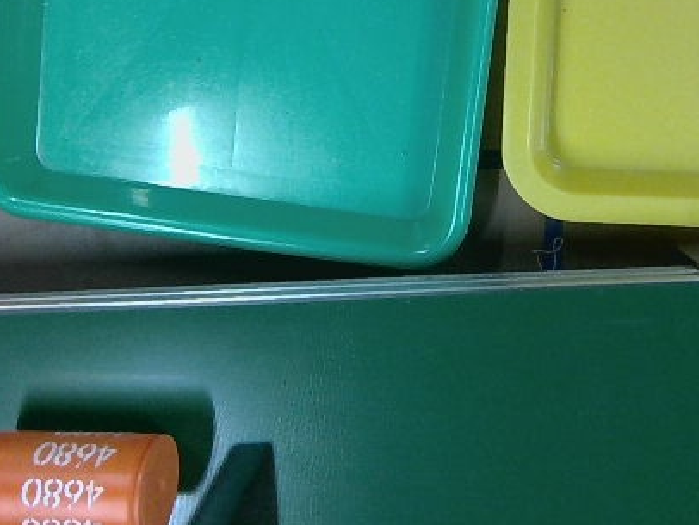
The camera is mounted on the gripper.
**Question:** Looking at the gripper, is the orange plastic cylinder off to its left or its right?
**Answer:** Left

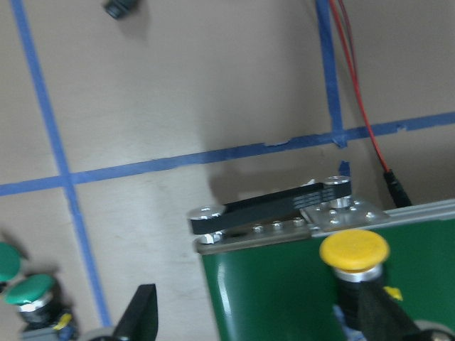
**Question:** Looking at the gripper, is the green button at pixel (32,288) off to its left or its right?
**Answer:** Left

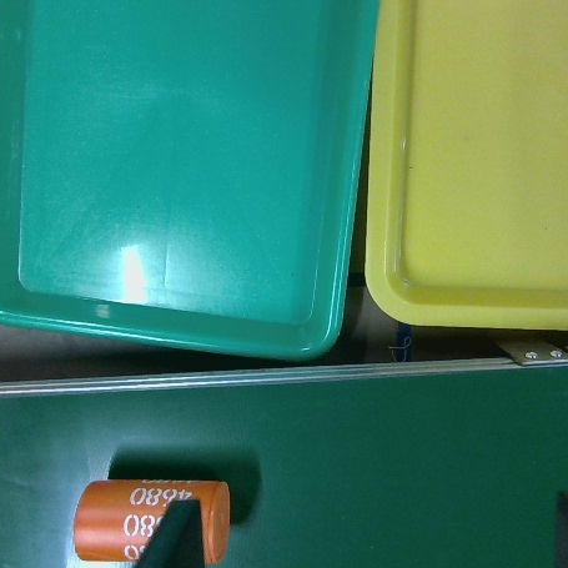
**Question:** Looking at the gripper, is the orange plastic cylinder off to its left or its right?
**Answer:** Left

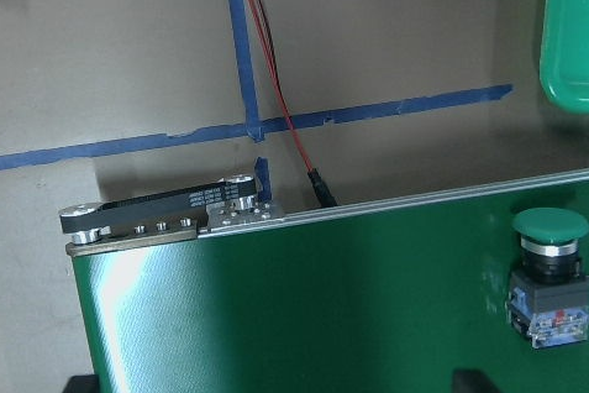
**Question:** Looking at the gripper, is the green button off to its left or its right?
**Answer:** Right

